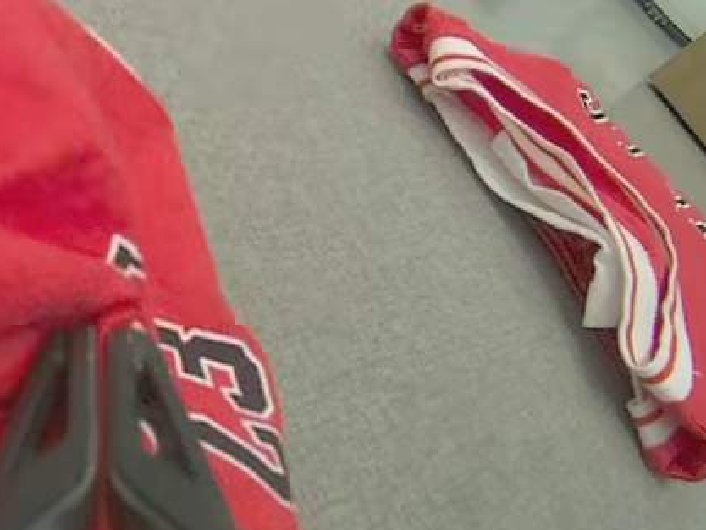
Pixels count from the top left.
Depth reading at the point at (x=620, y=429)? [centimeters] Format: JSON

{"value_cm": 36}

From the camera's viewpoint, is the point at (x=656, y=353) closer in than the point at (x=281, y=317)? Format: JSON

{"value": false}

Kindly provide the distance between the point at (x=705, y=398) and the point at (x=281, y=317). [centimeters] Format: JSON

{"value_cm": 19}

Which is the far one, the point at (x=329, y=425) or the point at (x=398, y=273)? Format: JSON

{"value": "point at (x=398, y=273)"}

Depth of the point at (x=678, y=337) from the viewer? [centimeters] Format: JSON

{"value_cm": 36}

Looking at this photo, what's the depth of the point at (x=705, y=398)? [centimeters] Format: JSON

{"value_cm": 35}

Estimate how far the point at (x=329, y=425) lies from the point at (x=398, y=273) in the physical scene. [centimeters] Format: JSON

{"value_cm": 8}

Straight-line distance, the point at (x=656, y=353) to the point at (x=678, y=337)? [centimeters] Format: JSON

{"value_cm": 2}

